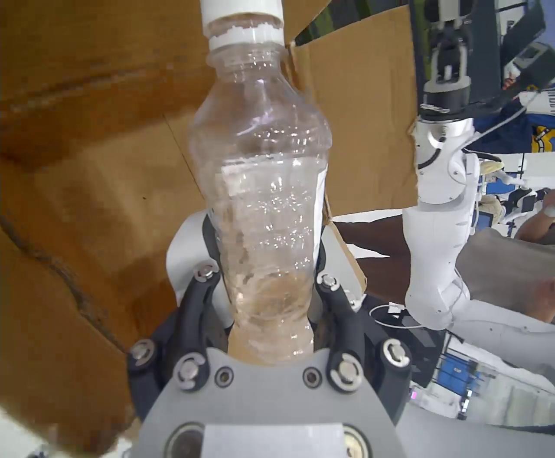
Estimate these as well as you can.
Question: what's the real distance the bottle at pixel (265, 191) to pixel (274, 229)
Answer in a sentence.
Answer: A straight line from the bottle at pixel (265, 191) to pixel (274, 229) would be 1.8 cm long.

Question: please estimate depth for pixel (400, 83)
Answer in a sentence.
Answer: The z-distance from the camera to pixel (400, 83) is 21.6 cm.

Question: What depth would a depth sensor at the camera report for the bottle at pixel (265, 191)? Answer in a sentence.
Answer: As far as I can tell, the bottle at pixel (265, 191) is 8.4 cm from the camera.

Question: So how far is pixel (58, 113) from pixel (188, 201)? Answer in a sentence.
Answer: Taking depth into account, pixel (58, 113) and pixel (188, 201) are 18.9 cm apart.

